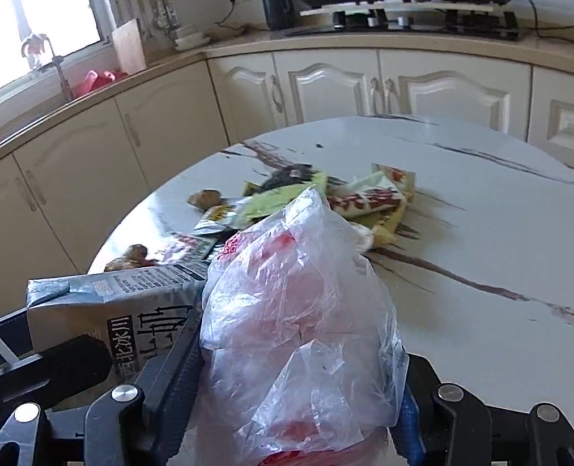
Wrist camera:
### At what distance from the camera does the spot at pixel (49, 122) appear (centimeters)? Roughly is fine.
97 cm.

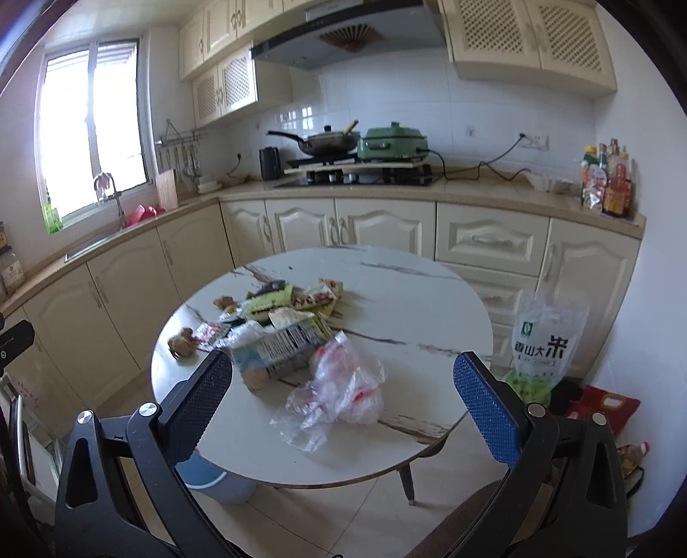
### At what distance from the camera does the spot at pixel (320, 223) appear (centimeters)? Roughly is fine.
114 cm.

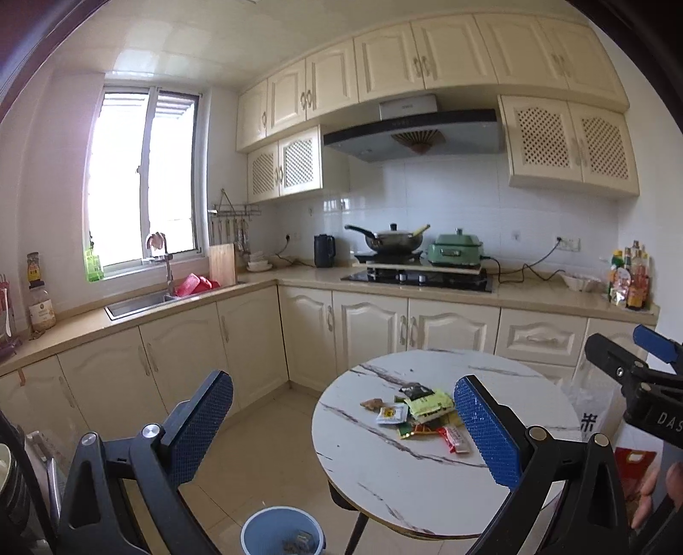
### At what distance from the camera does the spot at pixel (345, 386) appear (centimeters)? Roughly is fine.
53 cm.

